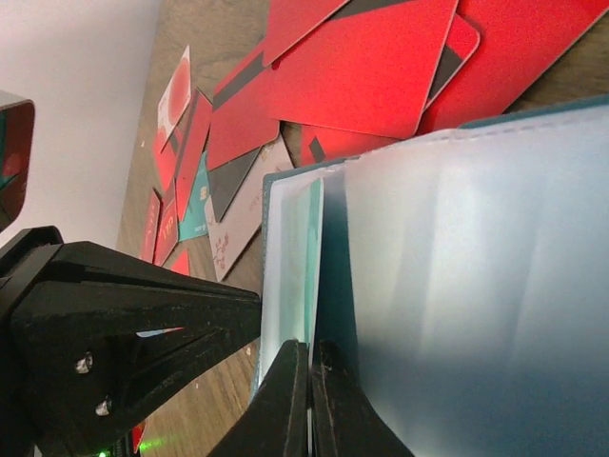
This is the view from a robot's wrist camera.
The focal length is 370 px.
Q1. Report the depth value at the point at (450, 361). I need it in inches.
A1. about 3.1 inches

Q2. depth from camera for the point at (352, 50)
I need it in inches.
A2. about 4.7 inches

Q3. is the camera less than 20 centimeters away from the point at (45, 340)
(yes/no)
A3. yes

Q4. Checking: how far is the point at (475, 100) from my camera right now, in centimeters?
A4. about 8.4 centimeters

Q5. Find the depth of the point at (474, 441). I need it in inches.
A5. about 2.9 inches

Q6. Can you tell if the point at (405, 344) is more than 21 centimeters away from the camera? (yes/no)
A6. no

